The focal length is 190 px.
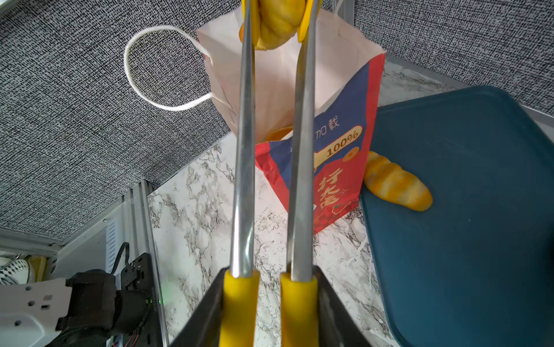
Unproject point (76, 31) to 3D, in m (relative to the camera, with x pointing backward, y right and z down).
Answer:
(-0.341, -0.341, -0.224)

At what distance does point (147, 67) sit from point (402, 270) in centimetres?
59.1

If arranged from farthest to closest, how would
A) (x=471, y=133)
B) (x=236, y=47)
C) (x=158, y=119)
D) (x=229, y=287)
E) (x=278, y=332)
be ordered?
(x=158, y=119)
(x=471, y=133)
(x=278, y=332)
(x=236, y=47)
(x=229, y=287)

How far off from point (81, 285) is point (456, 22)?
75.0 cm

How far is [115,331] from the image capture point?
0.326 m

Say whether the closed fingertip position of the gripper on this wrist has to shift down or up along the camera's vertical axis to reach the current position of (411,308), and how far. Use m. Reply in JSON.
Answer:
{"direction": "down", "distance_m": 0.120}

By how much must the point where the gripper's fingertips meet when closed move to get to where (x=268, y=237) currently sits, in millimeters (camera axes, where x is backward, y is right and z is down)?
(-274, -4, 71)

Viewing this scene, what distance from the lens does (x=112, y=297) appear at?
0.305 metres

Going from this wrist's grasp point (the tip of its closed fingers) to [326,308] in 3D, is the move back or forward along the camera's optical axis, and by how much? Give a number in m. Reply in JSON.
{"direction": "back", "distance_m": 0.025}

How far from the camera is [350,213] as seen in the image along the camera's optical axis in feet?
1.117

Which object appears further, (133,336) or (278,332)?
(133,336)

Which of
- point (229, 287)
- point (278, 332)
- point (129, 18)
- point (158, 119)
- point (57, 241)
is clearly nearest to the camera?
point (229, 287)

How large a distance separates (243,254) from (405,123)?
430 millimetres

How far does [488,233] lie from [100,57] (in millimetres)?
697

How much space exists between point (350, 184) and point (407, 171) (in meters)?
0.157

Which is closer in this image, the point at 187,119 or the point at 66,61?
the point at 66,61

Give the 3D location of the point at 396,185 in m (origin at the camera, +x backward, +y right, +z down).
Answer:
(-0.299, 0.196, 0.024)

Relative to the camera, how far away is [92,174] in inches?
19.35

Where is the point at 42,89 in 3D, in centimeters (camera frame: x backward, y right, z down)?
(-35.8, -42.2, -13.6)

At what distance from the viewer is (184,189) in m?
0.505

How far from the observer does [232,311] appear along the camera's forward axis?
0.239ft

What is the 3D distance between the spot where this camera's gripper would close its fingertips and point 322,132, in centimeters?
10.5

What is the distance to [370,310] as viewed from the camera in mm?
269

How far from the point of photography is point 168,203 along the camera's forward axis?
49.9 centimetres

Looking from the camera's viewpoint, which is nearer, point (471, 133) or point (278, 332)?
point (278, 332)

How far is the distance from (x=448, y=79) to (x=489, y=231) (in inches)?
11.83

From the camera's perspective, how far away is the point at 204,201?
46.3 centimetres
